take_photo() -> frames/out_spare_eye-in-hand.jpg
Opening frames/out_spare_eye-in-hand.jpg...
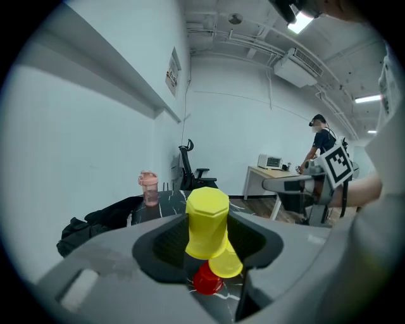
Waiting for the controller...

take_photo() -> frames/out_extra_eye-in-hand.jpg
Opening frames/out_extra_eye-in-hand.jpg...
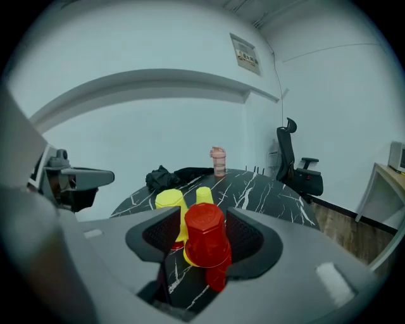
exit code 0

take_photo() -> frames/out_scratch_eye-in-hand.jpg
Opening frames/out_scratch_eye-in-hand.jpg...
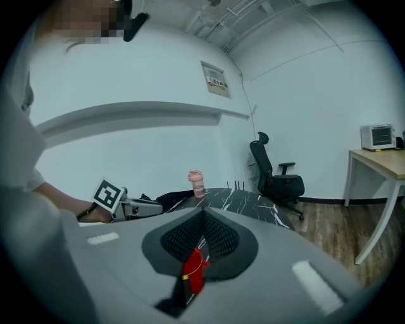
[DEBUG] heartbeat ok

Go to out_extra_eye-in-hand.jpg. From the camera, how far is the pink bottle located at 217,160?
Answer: 0.55 meters.
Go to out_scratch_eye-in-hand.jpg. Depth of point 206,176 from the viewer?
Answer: 1.05 meters.
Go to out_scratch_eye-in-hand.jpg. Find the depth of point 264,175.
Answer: 0.99 meters.
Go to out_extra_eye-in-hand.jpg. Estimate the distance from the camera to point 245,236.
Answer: 0.06 meters.
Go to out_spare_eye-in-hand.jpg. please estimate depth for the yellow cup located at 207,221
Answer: 0.10 meters.
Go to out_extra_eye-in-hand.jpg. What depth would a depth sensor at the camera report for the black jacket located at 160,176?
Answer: 0.47 meters.
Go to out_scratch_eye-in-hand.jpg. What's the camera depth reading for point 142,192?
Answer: 0.68 meters.
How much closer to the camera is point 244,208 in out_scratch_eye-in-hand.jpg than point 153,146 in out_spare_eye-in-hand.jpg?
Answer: 0.62 meters.
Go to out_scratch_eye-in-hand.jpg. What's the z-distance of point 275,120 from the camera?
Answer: 1.16 meters.
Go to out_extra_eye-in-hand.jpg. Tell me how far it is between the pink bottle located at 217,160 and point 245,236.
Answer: 0.49 meters.
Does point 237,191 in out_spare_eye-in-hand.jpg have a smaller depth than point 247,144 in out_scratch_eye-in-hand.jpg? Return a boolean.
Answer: False
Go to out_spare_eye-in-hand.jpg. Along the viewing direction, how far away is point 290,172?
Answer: 1.48 meters.
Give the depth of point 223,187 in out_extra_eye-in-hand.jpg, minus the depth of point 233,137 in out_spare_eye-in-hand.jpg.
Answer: -1.27 meters.
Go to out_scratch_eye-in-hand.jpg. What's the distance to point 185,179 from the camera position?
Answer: 0.91 meters.
